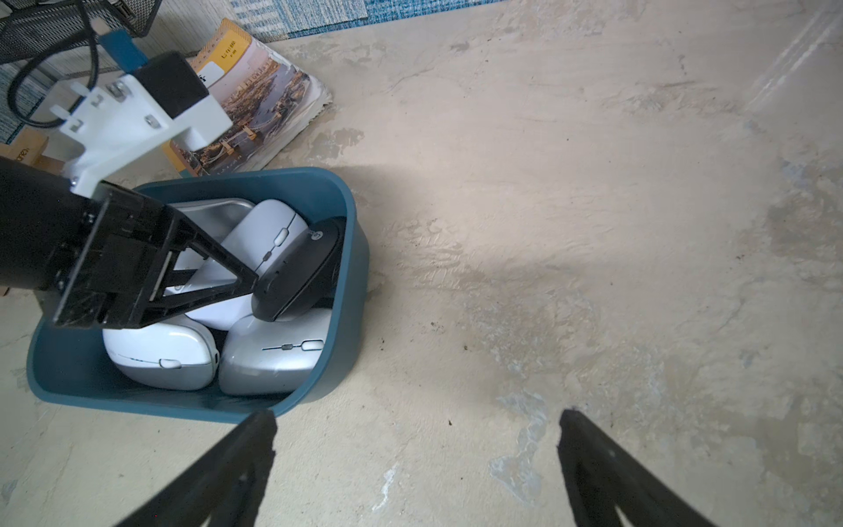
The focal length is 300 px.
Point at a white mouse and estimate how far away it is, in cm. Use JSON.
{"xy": [168, 355], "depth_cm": 22.3}
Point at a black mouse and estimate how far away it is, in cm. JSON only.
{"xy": [303, 275], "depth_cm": 21.7}
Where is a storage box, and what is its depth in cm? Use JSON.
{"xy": [74, 376], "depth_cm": 22.4}
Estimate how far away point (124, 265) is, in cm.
16.6
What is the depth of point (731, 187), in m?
0.222
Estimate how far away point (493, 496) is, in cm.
18.1
